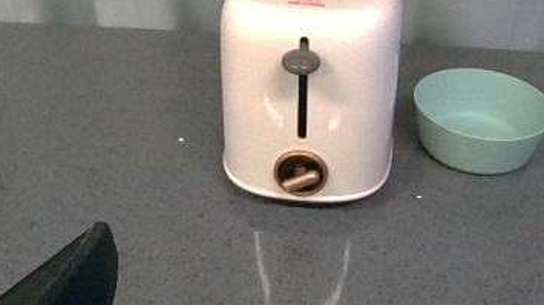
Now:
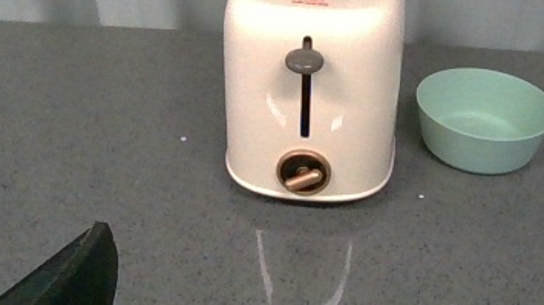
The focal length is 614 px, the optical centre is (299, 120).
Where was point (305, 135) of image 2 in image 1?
[302, 136]
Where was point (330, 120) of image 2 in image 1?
[327, 121]
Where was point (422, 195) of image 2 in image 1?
[419, 196]
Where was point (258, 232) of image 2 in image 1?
[255, 233]
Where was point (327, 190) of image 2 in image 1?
[324, 191]
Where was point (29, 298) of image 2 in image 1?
on the gripper
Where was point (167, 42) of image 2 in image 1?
[165, 42]
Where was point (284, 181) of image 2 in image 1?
[281, 182]
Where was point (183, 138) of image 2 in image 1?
[180, 139]
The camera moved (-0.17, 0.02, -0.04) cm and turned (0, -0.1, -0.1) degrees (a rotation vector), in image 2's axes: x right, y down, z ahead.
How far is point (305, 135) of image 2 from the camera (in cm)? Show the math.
In image 1: (302, 136)
Lens distortion: small
Without the rotation = (302, 136) rotated by (0, 0.1, 0.1) degrees = (303, 136)
Disparity in x = 303 - 305 = -2 px, too small to triangulate
Estimated depth ≈ 42.9 cm
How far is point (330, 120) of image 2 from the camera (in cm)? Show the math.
In image 1: (327, 121)
Lens distortion: small
Without the rotation = (327, 121) rotated by (0, 0.1, 0.1) degrees = (328, 121)
Disparity in x = 328 - 330 = -2 px, too small to triangulate
Estimated depth ≈ 42.0 cm
